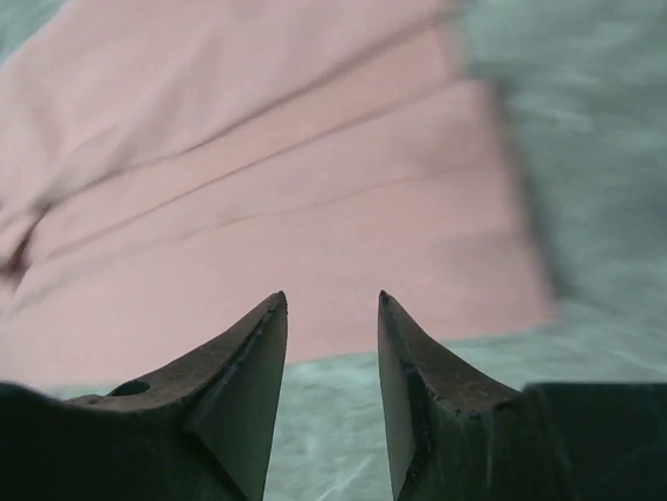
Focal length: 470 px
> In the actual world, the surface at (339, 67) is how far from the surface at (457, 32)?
It comes to 5.4 centimetres.
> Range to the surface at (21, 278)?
Depth: 38.3 centimetres.
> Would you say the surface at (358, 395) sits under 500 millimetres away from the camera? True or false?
True
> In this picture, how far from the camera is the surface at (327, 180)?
Around 22.9 centimetres.
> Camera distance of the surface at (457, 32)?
Approximately 18.1 centimetres.
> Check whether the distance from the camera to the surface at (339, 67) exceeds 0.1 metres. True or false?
True
